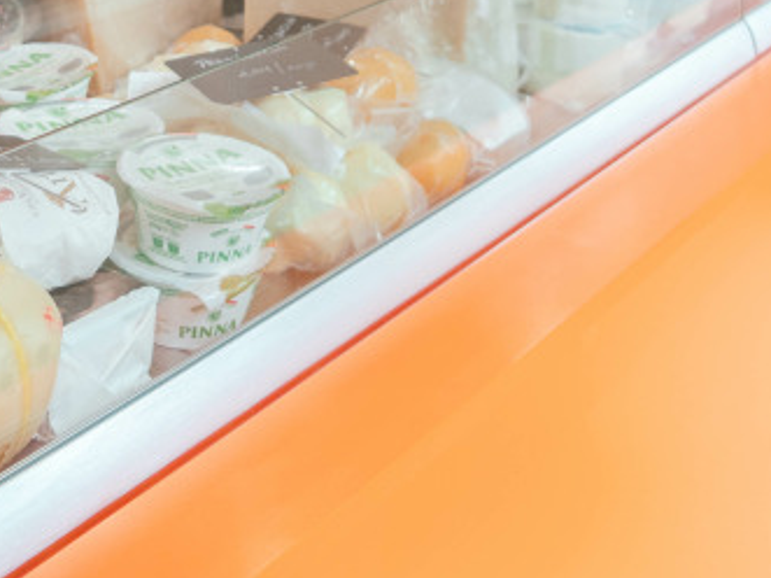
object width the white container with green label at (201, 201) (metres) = 0.09
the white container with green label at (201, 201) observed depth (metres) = 1.45
